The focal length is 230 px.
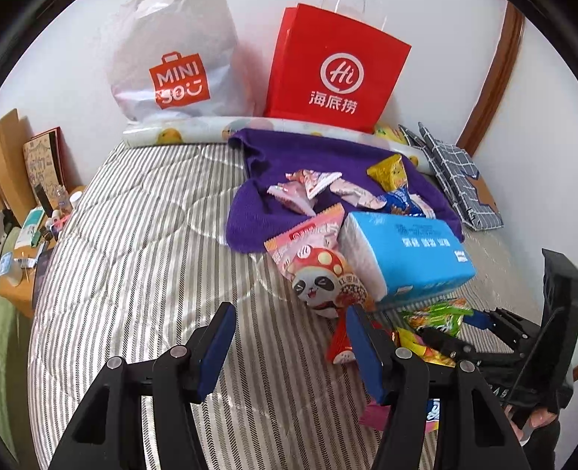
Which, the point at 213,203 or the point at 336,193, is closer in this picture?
the point at 213,203

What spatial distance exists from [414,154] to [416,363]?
1.681 ft

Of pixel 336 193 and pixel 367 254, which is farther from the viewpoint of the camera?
pixel 336 193

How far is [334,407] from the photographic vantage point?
0.138m

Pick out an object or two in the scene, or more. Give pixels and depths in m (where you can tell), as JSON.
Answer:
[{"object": "red paper bag", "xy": [335, 66], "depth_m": 0.329}, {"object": "panda-print packet", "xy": [324, 282], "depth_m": 0.167}, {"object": "white plastic bag", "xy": [171, 62]}, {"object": "blue tissue pack", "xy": [408, 252], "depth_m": 0.184}, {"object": "purple towel", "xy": [287, 159], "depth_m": 0.354}, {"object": "cluttered bedside table", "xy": [29, 234]}]

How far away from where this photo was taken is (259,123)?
34.1 cm

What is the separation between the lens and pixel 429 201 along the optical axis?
1.159 ft

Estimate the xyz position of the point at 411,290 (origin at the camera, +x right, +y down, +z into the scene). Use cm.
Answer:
(10.2, 4.5, 16.8)

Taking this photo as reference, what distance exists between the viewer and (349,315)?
0.107 meters

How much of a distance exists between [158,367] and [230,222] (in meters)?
0.164

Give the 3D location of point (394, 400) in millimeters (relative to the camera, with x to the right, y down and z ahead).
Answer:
(36, 55, 57)

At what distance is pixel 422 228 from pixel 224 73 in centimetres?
34.9

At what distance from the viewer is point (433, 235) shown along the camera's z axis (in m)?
0.212

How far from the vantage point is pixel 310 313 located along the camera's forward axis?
19.3 centimetres

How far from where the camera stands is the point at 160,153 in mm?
310

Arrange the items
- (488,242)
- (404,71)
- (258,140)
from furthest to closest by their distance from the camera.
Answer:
(404,71) → (488,242) → (258,140)

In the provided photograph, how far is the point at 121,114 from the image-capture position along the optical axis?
0.391 m

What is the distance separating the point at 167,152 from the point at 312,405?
38.3 cm
